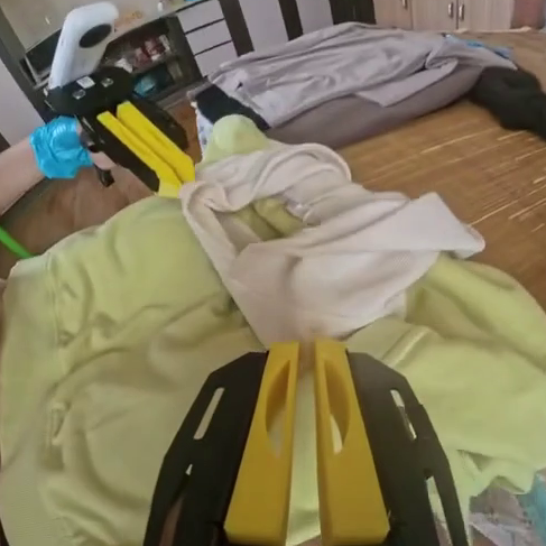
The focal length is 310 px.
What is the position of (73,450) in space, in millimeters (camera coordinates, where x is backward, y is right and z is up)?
(-205, -172, -135)

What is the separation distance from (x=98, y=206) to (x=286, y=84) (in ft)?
6.435

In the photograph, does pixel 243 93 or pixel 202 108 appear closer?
pixel 243 93

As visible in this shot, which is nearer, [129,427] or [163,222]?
[129,427]

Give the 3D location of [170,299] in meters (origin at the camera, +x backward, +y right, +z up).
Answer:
(-0.355, -0.118, -0.028)

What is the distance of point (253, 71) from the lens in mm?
825

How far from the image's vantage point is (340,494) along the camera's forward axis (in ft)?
0.184

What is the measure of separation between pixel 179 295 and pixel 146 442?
0.588ft

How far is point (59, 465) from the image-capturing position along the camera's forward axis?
0.638 feet

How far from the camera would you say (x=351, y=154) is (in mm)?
532

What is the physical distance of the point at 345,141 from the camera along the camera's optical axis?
554 mm

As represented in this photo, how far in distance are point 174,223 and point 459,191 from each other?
1.363 ft

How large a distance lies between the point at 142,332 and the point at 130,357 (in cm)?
3.6

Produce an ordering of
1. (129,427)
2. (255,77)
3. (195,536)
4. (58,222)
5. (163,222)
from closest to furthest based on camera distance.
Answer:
1. (195,536)
2. (129,427)
3. (163,222)
4. (255,77)
5. (58,222)

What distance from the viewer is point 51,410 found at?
9.73 inches

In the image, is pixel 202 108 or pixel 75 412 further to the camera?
pixel 202 108

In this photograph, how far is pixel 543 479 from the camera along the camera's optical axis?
0.187m

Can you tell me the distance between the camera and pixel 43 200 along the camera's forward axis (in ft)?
9.222

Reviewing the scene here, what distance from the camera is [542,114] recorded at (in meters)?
0.456

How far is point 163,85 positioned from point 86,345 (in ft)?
11.815

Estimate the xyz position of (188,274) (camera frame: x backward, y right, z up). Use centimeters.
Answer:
(-37.3, -10.0, 0.1)

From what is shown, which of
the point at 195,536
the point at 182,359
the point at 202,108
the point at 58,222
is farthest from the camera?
the point at 58,222

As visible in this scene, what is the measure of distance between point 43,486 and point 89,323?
200mm
